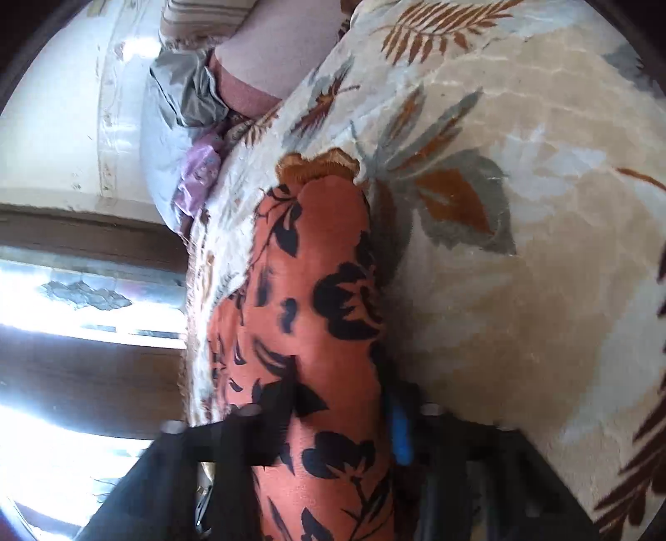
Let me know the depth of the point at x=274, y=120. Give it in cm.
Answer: 36.5 cm
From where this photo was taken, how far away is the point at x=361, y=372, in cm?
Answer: 9.2 cm
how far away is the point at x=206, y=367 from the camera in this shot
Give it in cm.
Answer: 44.6 cm
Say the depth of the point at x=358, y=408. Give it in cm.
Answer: 8.8 cm
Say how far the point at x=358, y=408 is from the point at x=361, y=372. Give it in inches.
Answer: 0.6 in
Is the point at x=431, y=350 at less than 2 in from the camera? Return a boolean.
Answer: false
